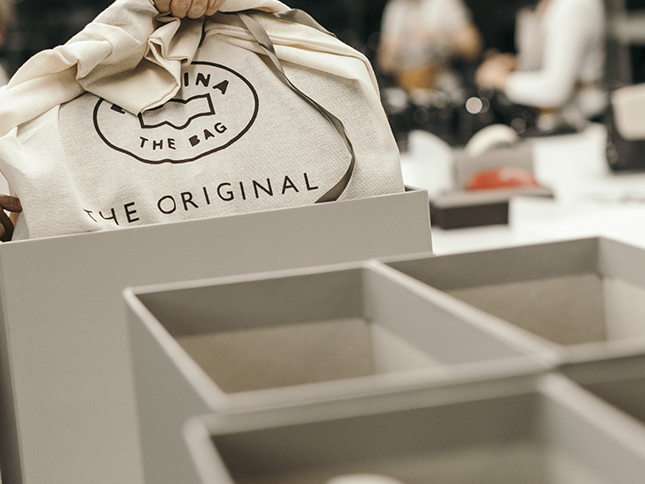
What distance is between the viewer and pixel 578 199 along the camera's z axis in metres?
2.76

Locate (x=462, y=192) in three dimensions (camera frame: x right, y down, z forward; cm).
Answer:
(34, -12, 266)

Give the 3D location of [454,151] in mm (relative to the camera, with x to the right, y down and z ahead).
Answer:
(341, -234, 2845)

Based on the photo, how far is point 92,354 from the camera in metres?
0.92

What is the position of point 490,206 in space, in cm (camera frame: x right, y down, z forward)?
(37, -8, 245)

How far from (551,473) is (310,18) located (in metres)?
0.71

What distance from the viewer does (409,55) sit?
571cm

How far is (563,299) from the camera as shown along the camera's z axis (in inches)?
30.1

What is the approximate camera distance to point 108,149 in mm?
1014

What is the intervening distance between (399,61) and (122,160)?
4934 millimetres

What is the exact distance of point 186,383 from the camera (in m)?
0.54

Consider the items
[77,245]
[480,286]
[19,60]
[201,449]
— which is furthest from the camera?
[19,60]

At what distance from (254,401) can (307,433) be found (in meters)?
0.03

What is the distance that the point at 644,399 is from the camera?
1.72 feet

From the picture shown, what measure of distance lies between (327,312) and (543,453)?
25cm

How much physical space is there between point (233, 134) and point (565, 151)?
2741 millimetres

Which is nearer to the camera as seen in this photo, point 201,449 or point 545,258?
point 201,449

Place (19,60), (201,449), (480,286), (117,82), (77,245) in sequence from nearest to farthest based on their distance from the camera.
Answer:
(201,449)
(480,286)
(77,245)
(117,82)
(19,60)

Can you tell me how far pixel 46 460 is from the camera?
0.93 metres

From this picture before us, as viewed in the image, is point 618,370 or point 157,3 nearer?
point 618,370

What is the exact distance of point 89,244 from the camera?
2.92 ft

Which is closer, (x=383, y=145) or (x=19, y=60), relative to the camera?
(x=383, y=145)

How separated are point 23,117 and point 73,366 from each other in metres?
0.25
